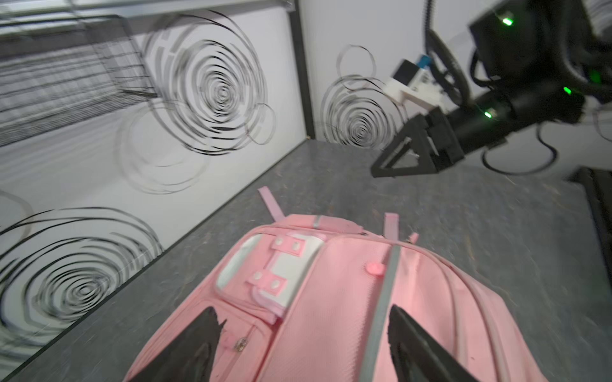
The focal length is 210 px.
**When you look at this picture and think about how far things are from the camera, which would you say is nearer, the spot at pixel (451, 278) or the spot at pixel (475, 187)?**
The spot at pixel (451, 278).

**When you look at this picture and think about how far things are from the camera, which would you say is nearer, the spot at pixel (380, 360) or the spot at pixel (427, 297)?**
The spot at pixel (380, 360).

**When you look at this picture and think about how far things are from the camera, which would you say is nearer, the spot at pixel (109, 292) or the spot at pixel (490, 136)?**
The spot at pixel (490, 136).

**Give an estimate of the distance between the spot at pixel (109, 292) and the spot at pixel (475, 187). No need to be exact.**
Approx. 33 inches.

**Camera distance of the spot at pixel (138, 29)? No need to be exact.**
Approx. 16 inches.

